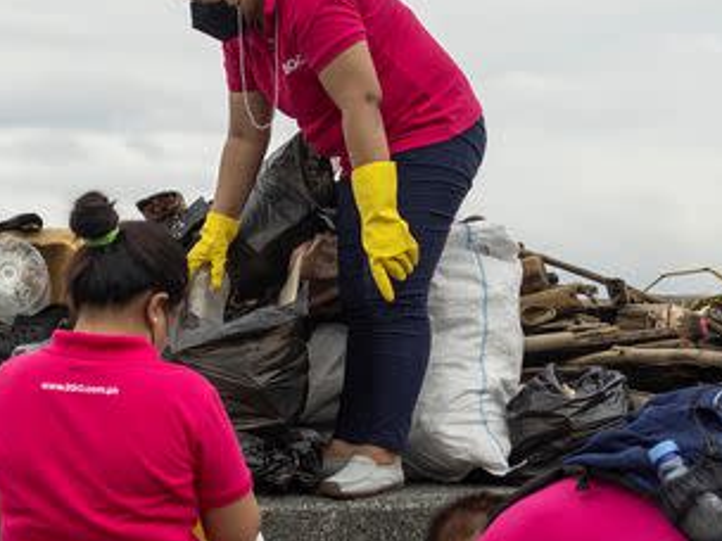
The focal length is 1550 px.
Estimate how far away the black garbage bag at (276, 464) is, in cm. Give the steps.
Opposite edges: (240, 443), (324, 443)
Physical span: about 22.3 cm
Span in the image = 324 - 240 = 84 px
Distance from the camera = focal length * physical span / span in the image = 1550 * 22.3 / 84 = 411.5 cm
